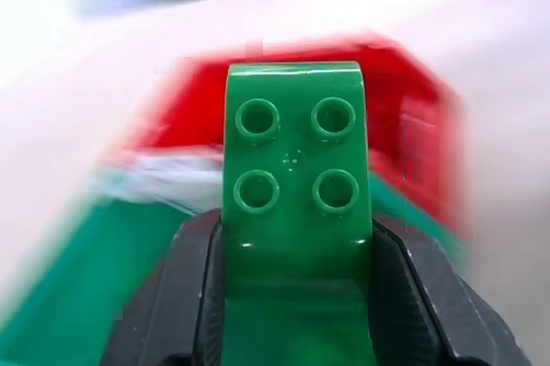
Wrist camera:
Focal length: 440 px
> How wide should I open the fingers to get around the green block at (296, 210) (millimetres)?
29 mm wide.
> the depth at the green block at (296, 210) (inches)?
The green block at (296, 210) sits about 3 in away.
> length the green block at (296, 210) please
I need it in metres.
Maybe 0.05 m.
